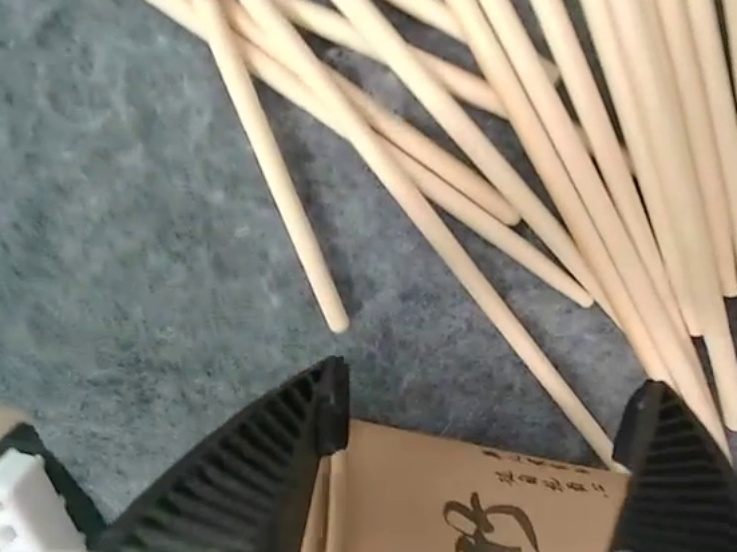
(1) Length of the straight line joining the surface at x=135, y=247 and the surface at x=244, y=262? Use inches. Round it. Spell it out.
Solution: one inch
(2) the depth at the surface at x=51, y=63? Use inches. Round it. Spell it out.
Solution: six inches
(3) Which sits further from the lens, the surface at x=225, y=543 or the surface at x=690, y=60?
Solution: the surface at x=690, y=60
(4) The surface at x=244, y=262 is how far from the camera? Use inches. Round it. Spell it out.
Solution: six inches
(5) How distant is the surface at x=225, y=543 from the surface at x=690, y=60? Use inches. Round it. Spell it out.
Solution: five inches
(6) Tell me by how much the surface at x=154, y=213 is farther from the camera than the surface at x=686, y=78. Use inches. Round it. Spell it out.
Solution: one inch
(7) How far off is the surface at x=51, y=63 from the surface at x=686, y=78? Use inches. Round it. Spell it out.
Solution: six inches
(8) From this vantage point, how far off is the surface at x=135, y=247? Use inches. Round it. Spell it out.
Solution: six inches
